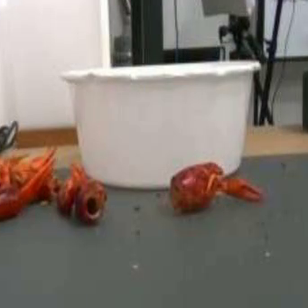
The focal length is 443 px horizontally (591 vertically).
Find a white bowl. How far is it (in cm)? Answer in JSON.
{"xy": [161, 119], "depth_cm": 42.8}
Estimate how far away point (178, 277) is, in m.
0.282
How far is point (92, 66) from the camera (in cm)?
71.8
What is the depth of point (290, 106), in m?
2.671
